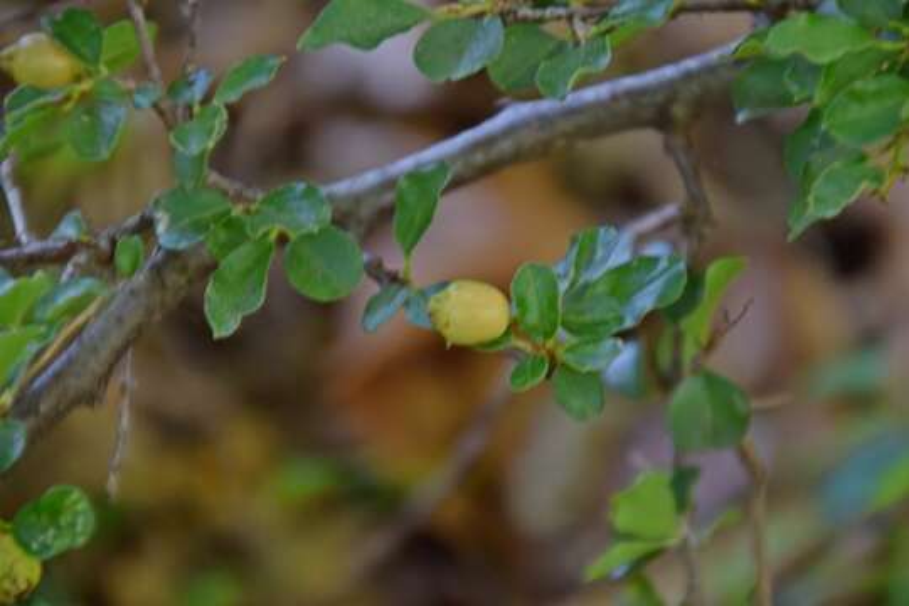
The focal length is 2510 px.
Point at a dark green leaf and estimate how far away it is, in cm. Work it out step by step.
Pixel: (817, 37)
Edges: (766, 37), (872, 37)
Size in pixels = 872 − 766 = 106 px
True size ≈ 2.0 cm
Distance = focal length × true size ÷ size in pixels = 2510 × 2.0 ÷ 106 = 47.4 cm
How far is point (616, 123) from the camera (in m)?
0.60
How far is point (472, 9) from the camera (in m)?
0.49
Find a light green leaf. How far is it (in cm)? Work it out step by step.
Pixel: (238, 287)
Edges: (212, 334), (265, 238)
Size in pixels = √((265 − 212)² + (334 − 238)²) = 110 px
True size ≈ 2.1 cm
Distance = focal length × true size ÷ size in pixels = 2510 × 2.1 ÷ 110 = 47.9 cm
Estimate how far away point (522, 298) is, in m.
0.49
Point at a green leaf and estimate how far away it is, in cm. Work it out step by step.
Pixel: (623, 295)
Edges: (563, 322), (684, 268)
Size in pixels = √((684 − 563)² + (322 − 268)²) = 133 px
True size ≈ 2.6 cm
Distance = focal length × true size ÷ size in pixels = 2510 × 2.6 ÷ 133 = 49.1 cm
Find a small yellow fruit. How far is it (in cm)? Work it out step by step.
Pixel: (470, 312)
Edges: (430, 310), (509, 313)
Size in pixels = √((509 − 430)² + (313 − 310)²) = 79 px
True size ≈ 1.5 cm
Distance = focal length × true size ÷ size in pixels = 2510 × 1.5 ÷ 79 = 47.7 cm
